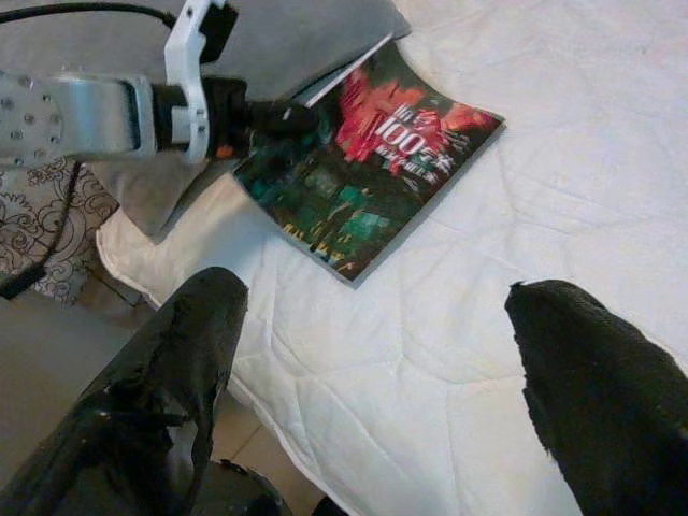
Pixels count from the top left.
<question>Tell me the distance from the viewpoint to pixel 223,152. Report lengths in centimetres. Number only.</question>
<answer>32.9</answer>
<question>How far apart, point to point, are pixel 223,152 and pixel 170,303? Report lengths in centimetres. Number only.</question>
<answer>27.0</answer>
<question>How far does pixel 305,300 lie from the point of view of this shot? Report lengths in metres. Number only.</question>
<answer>0.349</answer>
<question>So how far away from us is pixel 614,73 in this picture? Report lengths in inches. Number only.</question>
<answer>14.5</answer>
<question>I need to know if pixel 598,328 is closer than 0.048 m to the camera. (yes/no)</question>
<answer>No.</answer>
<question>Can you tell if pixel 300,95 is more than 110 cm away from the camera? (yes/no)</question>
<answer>No.</answer>
